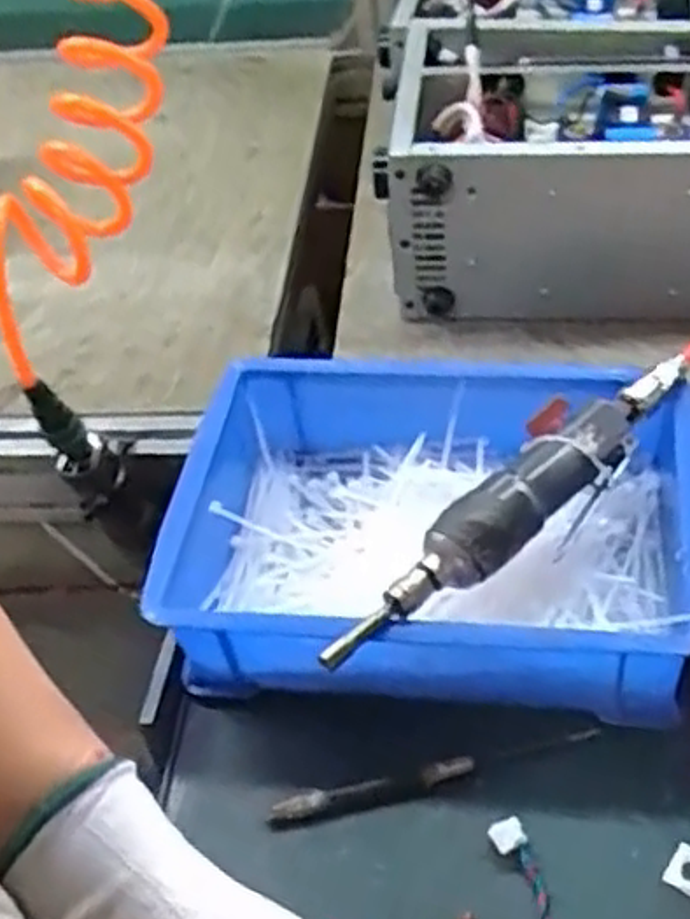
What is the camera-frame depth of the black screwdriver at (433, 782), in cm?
54.5
